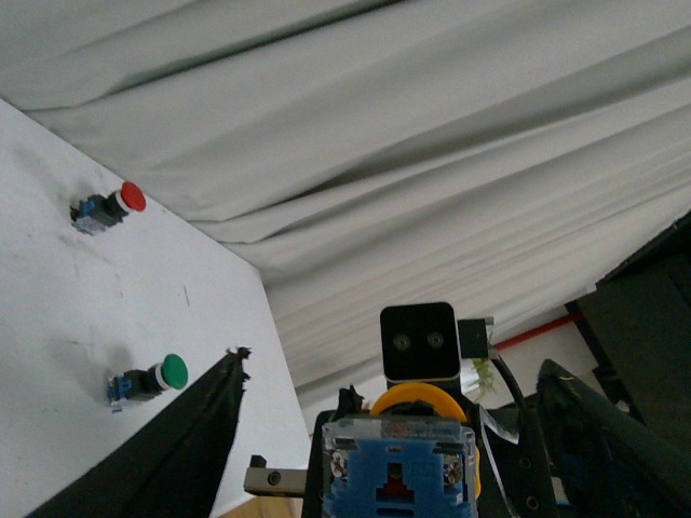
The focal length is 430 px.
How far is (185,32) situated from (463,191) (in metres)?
0.660

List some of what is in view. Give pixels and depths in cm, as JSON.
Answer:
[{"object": "block", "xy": [398, 476], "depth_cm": 9.6}]

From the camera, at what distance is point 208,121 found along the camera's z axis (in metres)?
0.555

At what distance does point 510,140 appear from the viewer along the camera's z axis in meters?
0.789

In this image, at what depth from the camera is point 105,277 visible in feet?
1.677

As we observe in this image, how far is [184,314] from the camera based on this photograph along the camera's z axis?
2.147 feet

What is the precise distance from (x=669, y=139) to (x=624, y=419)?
127.4cm

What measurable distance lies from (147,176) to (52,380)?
34.5cm

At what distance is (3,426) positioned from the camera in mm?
329

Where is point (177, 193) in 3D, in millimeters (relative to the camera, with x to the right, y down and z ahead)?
(-273, -116, 695)

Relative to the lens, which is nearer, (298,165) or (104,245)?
(104,245)

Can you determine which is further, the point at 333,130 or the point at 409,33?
the point at 333,130

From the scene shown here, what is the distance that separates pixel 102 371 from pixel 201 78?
340 mm

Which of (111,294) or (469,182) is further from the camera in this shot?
(469,182)

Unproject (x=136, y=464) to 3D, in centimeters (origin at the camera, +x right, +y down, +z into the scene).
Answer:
(-3.2, 3.0, 6.5)

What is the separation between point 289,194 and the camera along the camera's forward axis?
30.77 inches

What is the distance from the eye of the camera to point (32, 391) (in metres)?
0.363

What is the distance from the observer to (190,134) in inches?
22.44
